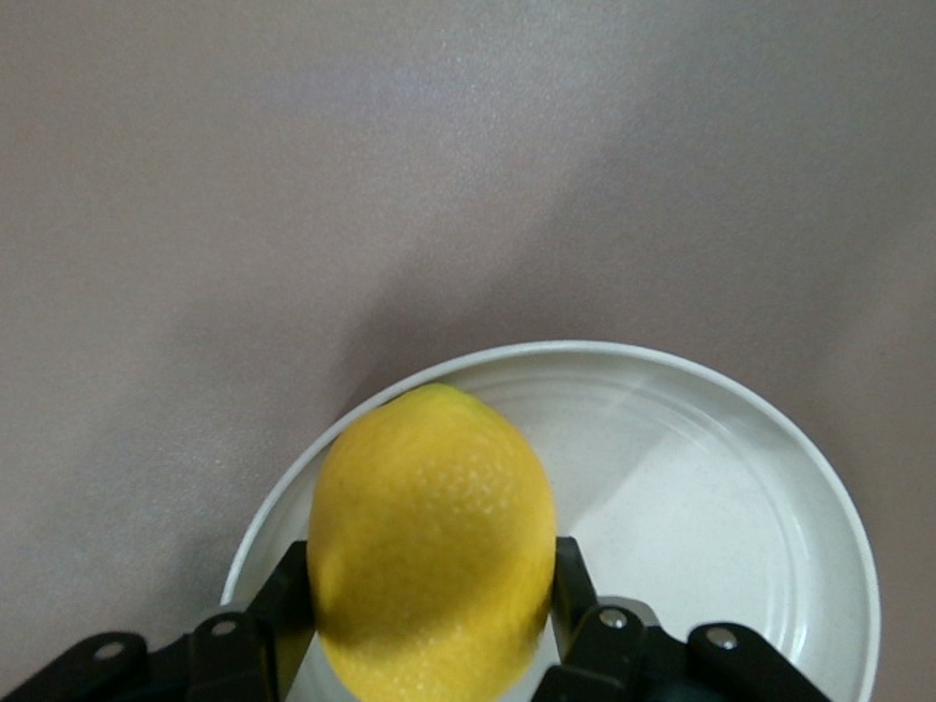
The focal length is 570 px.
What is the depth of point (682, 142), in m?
0.174
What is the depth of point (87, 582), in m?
0.188
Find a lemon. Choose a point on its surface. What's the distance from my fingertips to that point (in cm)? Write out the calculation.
Where the fingertips would meet: pixel (433, 559), depth ≈ 16.4 cm
Lemon: pixel (433, 518), depth ≈ 12.8 cm
Forward = object depth - fingertip depth = 12.8 - 16.4 = -3.6 cm
Right of the fingertips ≈ 0.2 cm
Down from the fingertips ≈ -2.2 cm
Total distance = √(forward² + right² + down²) = √((-3.6)² + 0.2² + (-2.2)²) = 4.2 cm
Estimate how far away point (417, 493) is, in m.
0.129
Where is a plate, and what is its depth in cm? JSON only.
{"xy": [704, 508], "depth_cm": 18.6}
